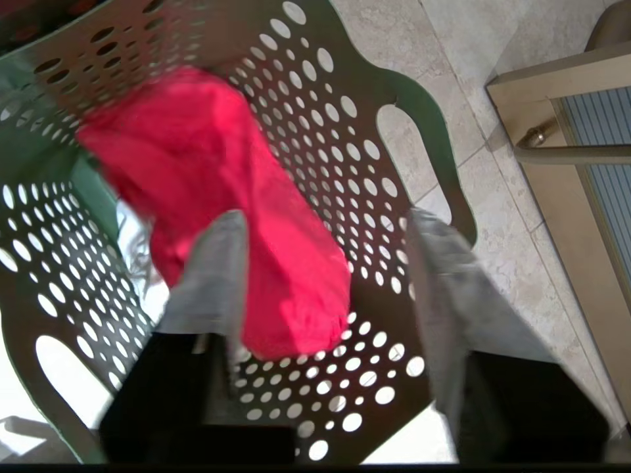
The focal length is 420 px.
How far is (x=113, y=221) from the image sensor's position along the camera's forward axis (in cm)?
50.1

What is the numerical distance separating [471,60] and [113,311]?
2.103ft

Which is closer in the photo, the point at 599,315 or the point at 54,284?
the point at 54,284

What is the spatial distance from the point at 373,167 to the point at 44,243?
0.286 m

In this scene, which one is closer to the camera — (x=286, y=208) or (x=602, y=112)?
(x=286, y=208)

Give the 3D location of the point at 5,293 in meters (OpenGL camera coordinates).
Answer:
(-0.195, -0.036, -0.257)

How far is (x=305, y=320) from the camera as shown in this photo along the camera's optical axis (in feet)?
1.399

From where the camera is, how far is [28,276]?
29.5cm

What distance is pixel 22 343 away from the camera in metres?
0.241

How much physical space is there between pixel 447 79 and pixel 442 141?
18.40 inches

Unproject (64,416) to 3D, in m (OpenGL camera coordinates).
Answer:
(-0.139, -0.100, -0.228)

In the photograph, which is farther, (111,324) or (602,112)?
(602,112)

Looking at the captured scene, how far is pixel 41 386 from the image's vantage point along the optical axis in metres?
0.229

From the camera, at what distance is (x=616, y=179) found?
0.637 metres

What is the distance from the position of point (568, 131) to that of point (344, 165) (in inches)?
16.64

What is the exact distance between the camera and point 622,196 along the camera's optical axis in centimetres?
64.8

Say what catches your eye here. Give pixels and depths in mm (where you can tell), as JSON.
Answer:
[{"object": "red garment", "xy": [210, 184]}, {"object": "basket", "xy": [32, 217], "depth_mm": 350}, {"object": "brass-framed panel", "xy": [624, 196], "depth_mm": 645}]

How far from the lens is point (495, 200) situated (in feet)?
2.475
